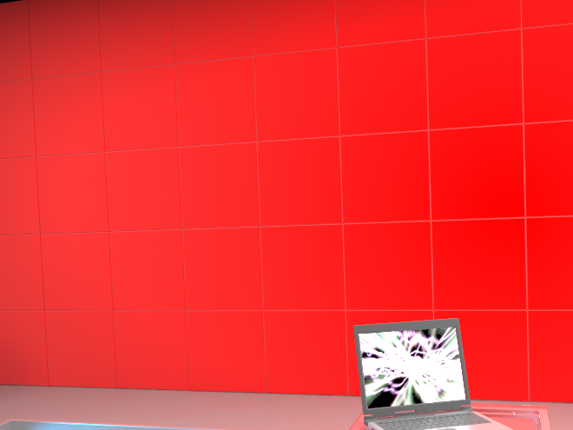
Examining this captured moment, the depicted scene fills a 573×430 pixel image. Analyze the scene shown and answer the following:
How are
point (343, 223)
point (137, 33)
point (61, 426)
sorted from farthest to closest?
point (137, 33) > point (343, 223) > point (61, 426)

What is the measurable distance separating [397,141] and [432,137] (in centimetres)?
20

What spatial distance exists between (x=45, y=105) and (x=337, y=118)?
1.91 meters

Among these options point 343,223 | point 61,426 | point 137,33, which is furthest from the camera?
point 137,33

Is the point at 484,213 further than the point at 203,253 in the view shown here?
No

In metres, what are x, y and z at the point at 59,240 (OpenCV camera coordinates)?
(-1.46, 0.16, 4.95)

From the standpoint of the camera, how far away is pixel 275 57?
4530 millimetres

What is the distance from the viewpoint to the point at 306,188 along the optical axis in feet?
14.7

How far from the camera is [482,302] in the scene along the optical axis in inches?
166

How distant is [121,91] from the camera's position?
4.81m

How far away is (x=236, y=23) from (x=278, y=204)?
3.58 feet

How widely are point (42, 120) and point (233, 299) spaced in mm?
1710

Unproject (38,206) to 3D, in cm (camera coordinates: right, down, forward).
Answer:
(-161, -6, 498)

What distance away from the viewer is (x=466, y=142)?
4.23 meters

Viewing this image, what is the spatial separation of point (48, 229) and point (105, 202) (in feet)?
1.49

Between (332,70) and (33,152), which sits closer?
(332,70)

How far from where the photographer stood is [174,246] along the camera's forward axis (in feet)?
15.5

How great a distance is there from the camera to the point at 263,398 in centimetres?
444

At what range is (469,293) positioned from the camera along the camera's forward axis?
4.24 metres

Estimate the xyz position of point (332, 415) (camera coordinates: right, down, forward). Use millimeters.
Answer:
(240, 1055, 4001)

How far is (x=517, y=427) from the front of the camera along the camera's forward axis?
2133 mm

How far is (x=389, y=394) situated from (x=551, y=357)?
7.24 feet
